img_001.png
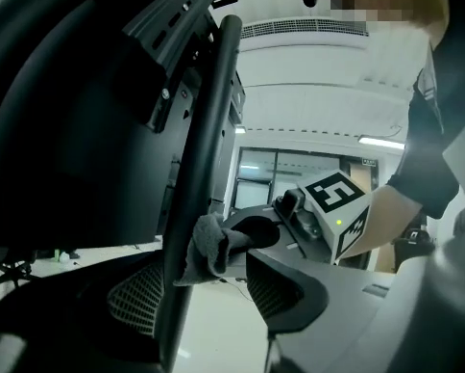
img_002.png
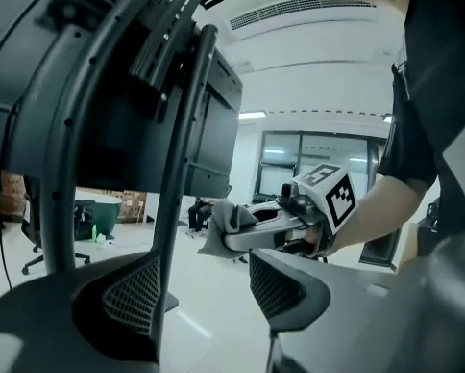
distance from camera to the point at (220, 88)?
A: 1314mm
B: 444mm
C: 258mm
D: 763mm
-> B: 444mm
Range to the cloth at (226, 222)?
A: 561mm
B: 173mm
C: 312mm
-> B: 173mm
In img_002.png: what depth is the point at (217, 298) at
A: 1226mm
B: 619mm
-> A: 1226mm
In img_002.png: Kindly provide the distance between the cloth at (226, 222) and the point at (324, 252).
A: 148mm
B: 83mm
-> A: 148mm
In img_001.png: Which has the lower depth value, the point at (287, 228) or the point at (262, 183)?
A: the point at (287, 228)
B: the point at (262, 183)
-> A: the point at (287, 228)
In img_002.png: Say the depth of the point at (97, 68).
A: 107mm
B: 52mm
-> A: 107mm
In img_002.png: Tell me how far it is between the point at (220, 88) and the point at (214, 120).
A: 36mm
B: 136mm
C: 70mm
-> B: 136mm
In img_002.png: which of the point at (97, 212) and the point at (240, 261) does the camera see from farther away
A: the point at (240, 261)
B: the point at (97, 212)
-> A: the point at (240, 261)
